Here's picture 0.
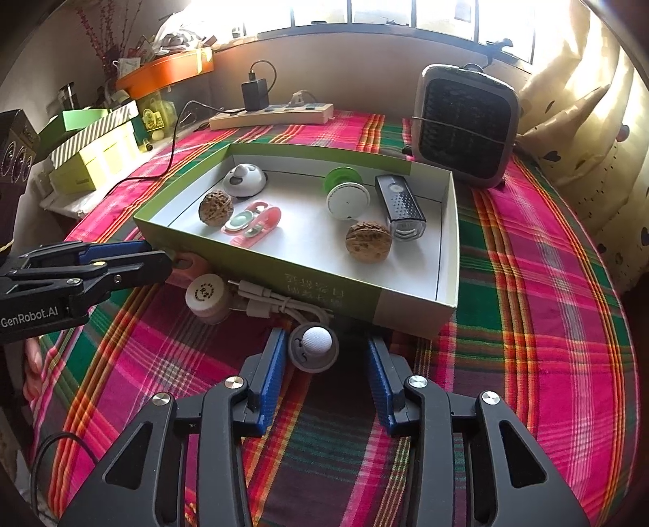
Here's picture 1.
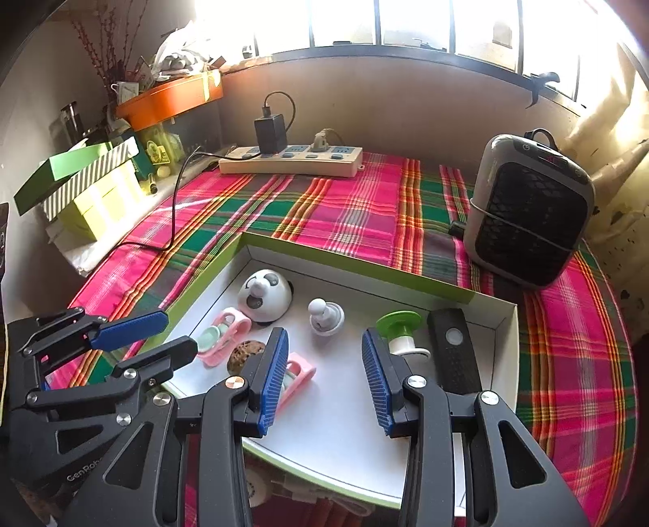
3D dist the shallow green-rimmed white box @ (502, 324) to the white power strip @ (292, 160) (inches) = 13.8
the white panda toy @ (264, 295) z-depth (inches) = 7.3
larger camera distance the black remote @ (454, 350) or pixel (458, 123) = pixel (458, 123)
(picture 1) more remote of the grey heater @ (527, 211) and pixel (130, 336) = grey heater @ (527, 211)
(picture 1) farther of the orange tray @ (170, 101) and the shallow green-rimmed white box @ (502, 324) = orange tray
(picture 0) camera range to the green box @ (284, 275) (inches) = 5.1
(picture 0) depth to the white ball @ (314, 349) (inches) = 4.1
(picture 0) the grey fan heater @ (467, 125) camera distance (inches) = 7.5
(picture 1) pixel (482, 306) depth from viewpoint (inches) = 6.1
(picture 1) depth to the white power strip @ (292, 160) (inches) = 14.1
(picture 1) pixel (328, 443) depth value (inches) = 5.0
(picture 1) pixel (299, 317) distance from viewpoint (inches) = 7.5
